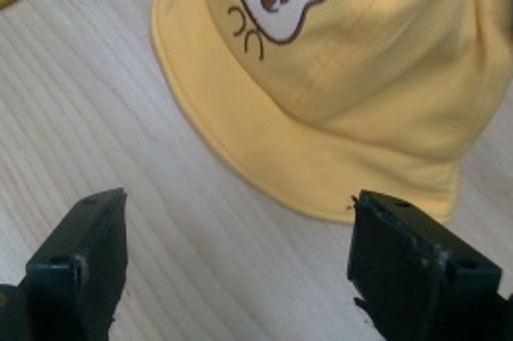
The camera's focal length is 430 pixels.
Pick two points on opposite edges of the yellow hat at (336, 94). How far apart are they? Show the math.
Real size ≈ 15.2 cm
Endpoints: (174, 94), (504, 94)
Size in pixels = 504 − 174 = 330 px
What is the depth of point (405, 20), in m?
0.16
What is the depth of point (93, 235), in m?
0.08
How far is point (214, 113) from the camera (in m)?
0.23
